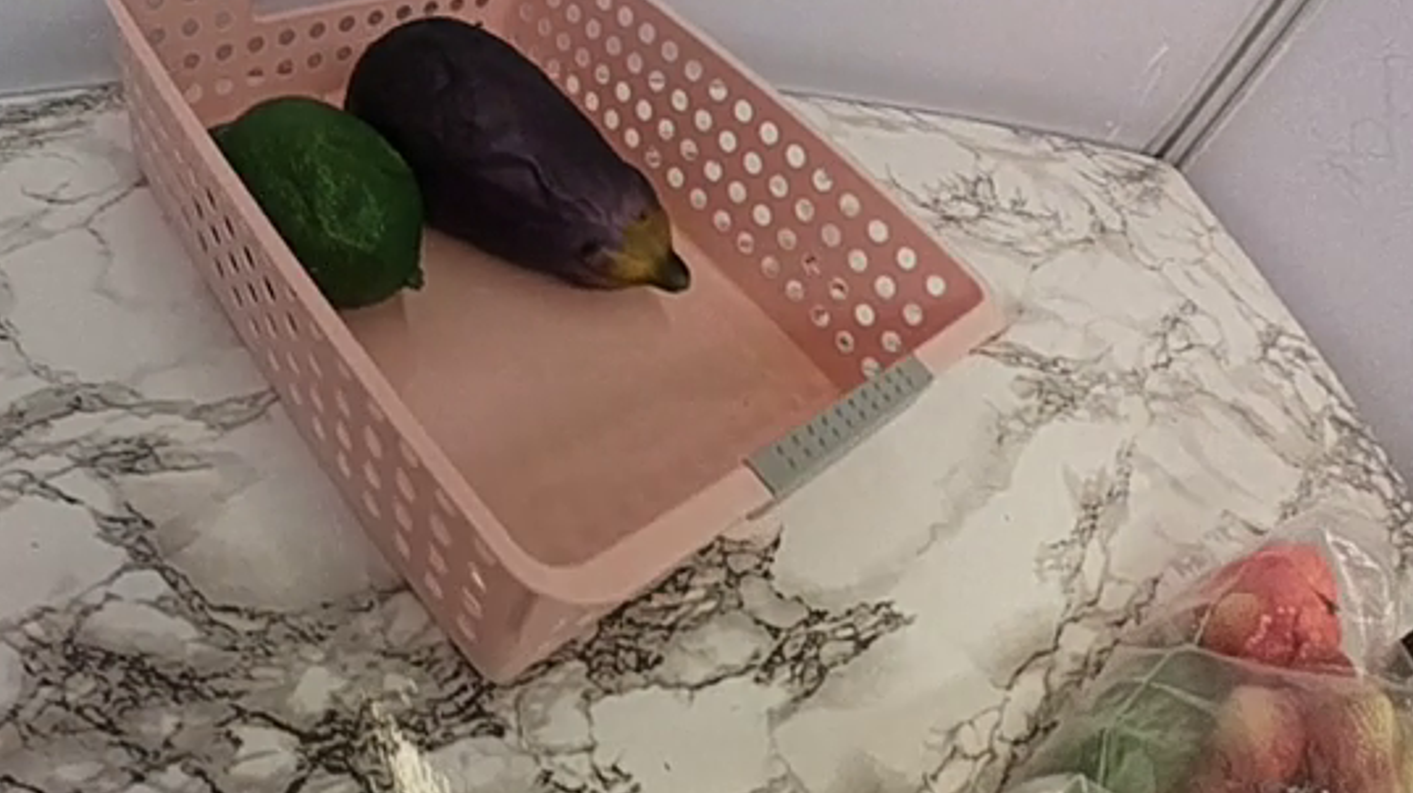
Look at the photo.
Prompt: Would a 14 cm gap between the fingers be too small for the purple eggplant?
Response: No.

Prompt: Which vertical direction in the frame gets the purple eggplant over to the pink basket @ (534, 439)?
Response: down

